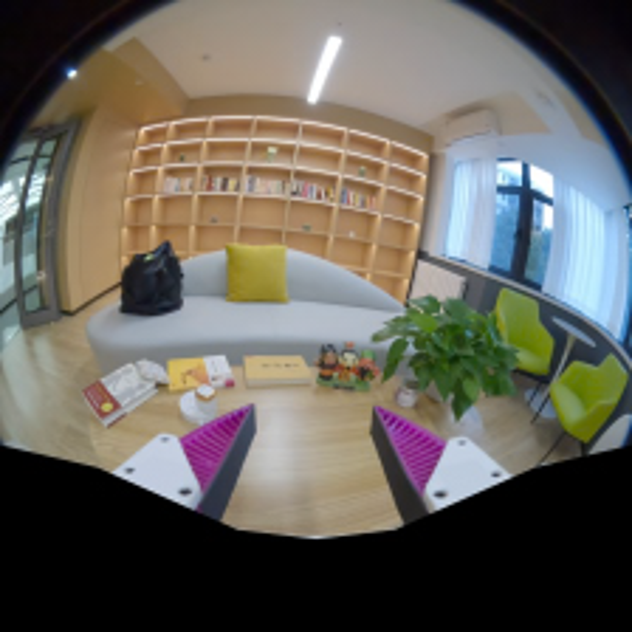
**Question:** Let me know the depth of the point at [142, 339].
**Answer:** 87 cm

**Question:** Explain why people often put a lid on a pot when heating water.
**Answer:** A lid keeps heat and steam in, so the water boils sooner.

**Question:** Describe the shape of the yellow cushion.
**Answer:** The cushion is roughly square.

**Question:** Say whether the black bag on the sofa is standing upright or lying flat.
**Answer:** Standing upright

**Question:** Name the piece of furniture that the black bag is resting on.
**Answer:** The light grey sofa

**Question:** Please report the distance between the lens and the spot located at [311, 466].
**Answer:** 45 cm

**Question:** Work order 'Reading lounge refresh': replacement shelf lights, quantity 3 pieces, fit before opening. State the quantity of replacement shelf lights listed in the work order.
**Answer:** 3 pieces

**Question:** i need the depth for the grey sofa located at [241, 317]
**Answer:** 126 cm

